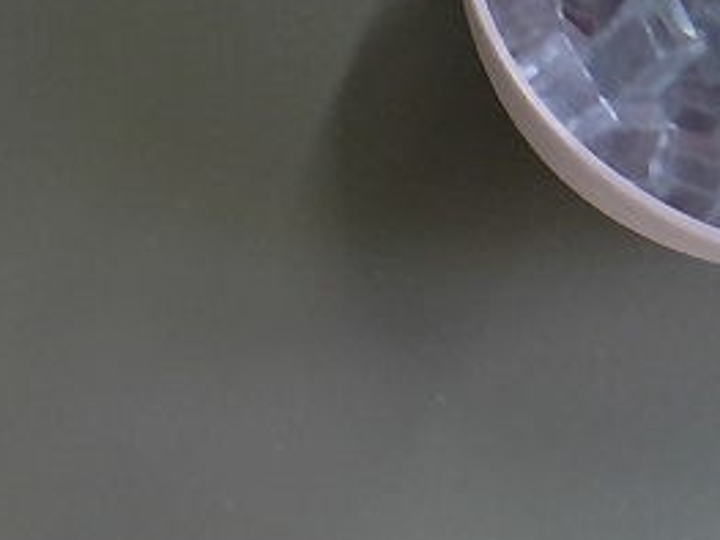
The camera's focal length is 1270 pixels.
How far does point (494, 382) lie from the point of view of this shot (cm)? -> approximately 42 centimeters
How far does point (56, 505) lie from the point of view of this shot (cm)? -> approximately 40 centimeters
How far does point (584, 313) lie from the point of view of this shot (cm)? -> approximately 43 centimeters
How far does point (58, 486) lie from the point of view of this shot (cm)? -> approximately 40 centimeters
